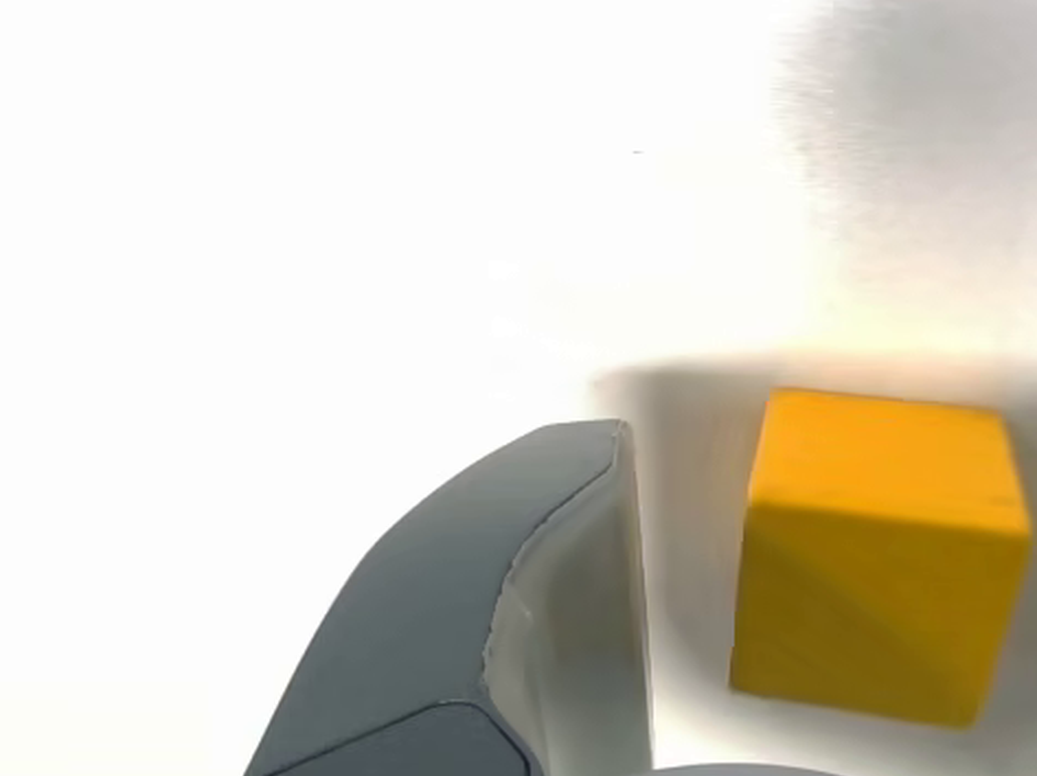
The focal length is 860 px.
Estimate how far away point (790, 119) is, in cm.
13.5
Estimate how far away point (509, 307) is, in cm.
16.4
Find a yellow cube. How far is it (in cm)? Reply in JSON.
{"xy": [882, 553], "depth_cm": 12.3}
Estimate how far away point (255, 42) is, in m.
0.149
